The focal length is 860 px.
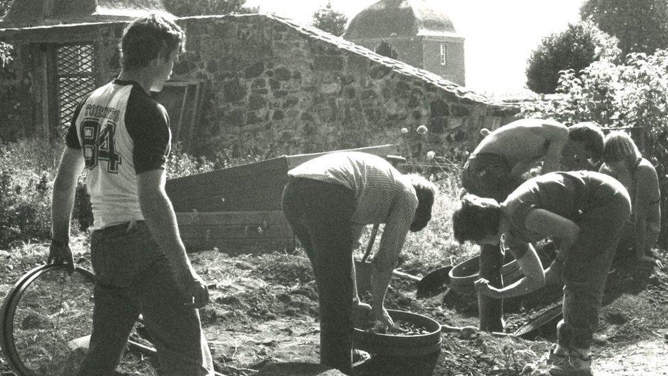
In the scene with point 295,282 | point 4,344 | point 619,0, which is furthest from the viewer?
point 619,0

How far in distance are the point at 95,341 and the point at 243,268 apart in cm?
432

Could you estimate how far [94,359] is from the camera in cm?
333

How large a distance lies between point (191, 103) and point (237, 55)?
1138 millimetres

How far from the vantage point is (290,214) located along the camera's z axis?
4523 millimetres

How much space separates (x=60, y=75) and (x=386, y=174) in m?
11.8

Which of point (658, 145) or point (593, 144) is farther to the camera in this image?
point (658, 145)

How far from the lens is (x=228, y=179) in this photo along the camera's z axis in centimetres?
852

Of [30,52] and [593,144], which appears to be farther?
[30,52]

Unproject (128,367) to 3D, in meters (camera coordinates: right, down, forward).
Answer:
(-1.14, 1.00, 4.79)

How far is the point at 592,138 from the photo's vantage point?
6047 millimetres

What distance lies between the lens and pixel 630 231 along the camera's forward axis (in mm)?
7562

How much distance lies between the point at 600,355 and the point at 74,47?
11900 millimetres

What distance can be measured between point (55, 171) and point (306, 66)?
14.6ft

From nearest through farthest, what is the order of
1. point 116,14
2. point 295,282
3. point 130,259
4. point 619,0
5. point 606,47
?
point 130,259
point 295,282
point 606,47
point 116,14
point 619,0

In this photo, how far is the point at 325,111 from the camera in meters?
13.7

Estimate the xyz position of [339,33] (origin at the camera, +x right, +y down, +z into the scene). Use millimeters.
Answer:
(279, -8358, 46750)

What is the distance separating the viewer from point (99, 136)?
10.7ft

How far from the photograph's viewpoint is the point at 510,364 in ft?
16.6

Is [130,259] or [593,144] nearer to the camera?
[130,259]

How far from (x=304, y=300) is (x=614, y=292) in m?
2.54

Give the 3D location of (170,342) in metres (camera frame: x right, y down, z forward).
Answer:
(-0.60, 0.57, 3.18)

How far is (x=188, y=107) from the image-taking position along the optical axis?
14344mm
